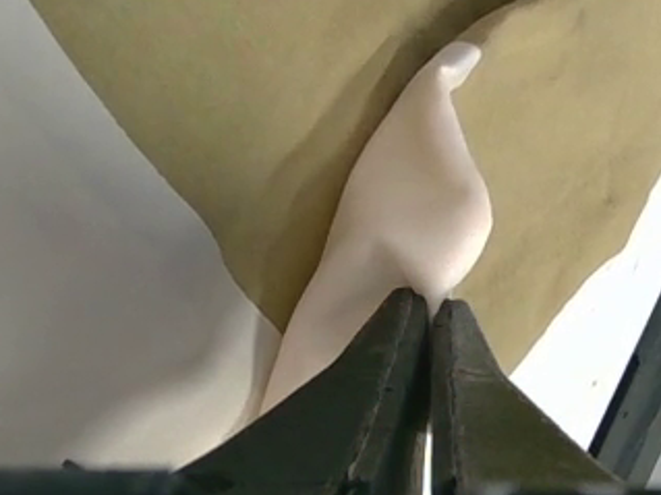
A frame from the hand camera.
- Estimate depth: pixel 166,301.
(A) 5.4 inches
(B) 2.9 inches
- (A) 5.4 inches
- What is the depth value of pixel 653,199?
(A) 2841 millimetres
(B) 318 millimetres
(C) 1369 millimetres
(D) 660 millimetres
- (B) 318 millimetres
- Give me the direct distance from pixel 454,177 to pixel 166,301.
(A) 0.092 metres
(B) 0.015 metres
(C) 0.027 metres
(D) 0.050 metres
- (D) 0.050 metres
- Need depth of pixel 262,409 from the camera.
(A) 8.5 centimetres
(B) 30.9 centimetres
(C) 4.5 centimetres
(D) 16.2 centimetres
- (D) 16.2 centimetres
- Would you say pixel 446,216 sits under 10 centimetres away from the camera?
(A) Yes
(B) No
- (B) No
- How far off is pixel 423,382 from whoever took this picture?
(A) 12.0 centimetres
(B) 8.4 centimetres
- (A) 12.0 centimetres
